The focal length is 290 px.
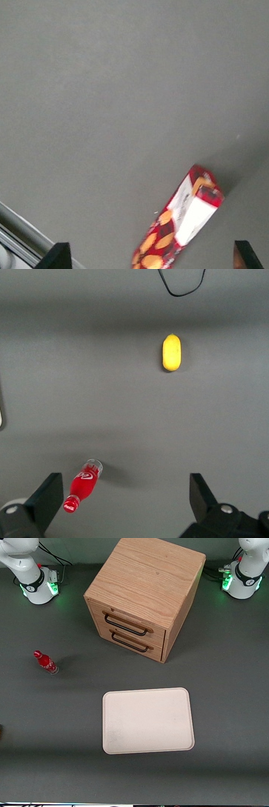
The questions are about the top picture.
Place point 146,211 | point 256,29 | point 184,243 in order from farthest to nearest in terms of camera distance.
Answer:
1. point 146,211
2. point 256,29
3. point 184,243

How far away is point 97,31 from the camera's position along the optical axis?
48.0cm

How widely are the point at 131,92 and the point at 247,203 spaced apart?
290 mm

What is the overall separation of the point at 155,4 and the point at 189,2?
0.053 m

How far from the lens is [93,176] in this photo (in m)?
0.526

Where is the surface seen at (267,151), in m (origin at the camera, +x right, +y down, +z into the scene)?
(0.235, 0.030, 0.481)

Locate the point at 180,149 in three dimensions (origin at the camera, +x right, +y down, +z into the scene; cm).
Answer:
(8.1, 2.6, 50.0)

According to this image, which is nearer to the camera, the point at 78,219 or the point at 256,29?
the point at 256,29

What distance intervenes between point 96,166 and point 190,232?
21.1 centimetres

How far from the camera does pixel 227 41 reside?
456mm

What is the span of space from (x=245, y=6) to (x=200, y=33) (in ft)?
0.265

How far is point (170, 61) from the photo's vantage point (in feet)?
1.554

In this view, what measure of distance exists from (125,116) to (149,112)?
4.1cm

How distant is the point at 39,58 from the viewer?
1.642ft

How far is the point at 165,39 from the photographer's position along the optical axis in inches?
18.43

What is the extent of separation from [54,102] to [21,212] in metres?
0.216

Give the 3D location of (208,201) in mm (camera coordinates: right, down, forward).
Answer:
(107, 96, 399)

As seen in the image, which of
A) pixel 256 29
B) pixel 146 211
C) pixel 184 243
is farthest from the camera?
pixel 146 211

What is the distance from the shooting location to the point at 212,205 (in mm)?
397

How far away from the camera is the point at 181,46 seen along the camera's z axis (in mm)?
467

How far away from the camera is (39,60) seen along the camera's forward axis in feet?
1.644

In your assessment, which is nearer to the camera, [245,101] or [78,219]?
[245,101]

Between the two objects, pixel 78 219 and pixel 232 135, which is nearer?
pixel 232 135
